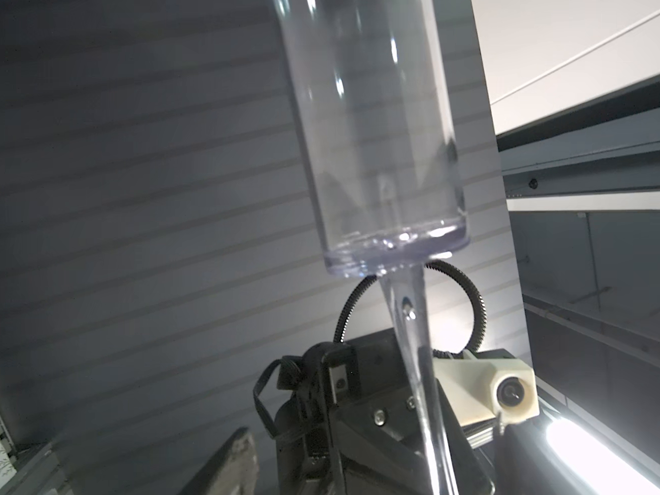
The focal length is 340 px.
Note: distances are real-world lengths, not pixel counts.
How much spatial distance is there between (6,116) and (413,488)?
73.9 centimetres

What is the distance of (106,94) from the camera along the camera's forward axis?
1.951 feet

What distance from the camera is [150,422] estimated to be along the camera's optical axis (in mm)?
652

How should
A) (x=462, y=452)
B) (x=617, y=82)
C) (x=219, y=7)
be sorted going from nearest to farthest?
(x=462, y=452), (x=219, y=7), (x=617, y=82)

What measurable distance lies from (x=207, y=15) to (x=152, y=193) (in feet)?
0.95

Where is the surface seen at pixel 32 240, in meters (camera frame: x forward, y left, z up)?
(0.606, 0.463, 0.009)

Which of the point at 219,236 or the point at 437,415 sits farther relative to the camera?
the point at 219,236

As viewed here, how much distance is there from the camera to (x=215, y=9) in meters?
0.60

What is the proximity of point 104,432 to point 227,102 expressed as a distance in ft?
1.90

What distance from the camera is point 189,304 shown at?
0.64 m

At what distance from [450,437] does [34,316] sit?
703 mm

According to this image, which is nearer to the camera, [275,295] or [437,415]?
[437,415]

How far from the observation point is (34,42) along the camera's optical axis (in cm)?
58.1

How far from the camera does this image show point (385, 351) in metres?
0.21

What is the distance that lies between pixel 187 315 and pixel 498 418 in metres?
0.56

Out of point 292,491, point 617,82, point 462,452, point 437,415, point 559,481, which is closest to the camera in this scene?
point 559,481

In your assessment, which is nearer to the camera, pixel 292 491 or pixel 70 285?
pixel 292 491

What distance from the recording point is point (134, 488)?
66.2cm

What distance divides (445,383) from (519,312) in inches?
23.96

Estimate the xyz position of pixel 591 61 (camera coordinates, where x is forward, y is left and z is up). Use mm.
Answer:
(1509, -1290, 858)

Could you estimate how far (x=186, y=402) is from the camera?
654 millimetres

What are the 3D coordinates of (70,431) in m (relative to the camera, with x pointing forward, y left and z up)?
(0.641, 0.436, -0.294)

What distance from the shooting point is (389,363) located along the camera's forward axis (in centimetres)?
20.8
